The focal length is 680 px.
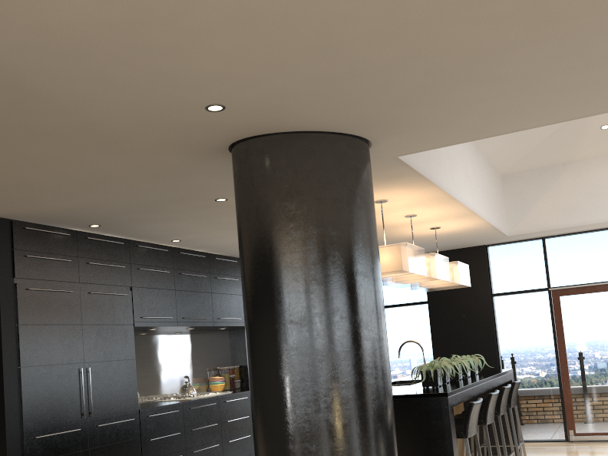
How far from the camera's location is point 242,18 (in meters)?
2.65

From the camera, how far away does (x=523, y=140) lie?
8.03m

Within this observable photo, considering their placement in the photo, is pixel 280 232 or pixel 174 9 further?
pixel 280 232

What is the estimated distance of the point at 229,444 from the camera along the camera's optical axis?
7790 millimetres

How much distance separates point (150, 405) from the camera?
22.9 ft

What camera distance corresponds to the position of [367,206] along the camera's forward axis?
416 cm

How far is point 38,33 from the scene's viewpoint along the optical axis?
2.62 meters

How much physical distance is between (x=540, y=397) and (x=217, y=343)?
14.5 ft

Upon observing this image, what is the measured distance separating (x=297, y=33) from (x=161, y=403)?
537 cm

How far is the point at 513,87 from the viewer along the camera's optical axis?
3624 millimetres

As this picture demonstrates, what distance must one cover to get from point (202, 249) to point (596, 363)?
17.3 ft

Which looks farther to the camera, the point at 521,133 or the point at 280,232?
the point at 521,133

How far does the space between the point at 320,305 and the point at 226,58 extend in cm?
151

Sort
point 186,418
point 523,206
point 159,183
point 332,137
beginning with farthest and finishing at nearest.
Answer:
point 523,206 > point 186,418 > point 159,183 > point 332,137

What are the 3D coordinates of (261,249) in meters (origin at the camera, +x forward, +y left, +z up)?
(3.92, 0.25, -0.12)

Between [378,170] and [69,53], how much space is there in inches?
107

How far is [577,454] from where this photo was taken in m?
7.82

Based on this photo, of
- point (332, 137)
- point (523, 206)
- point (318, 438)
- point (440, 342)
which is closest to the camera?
point (318, 438)

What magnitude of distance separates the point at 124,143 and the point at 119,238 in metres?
2.91

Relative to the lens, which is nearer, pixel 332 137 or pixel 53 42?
pixel 53 42

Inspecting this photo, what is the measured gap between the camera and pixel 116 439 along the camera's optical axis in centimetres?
612

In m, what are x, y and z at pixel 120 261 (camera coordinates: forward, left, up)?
(6.61, 1.80, -0.33)

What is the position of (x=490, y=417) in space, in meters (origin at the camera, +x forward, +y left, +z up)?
(5.99, -1.68, -1.70)
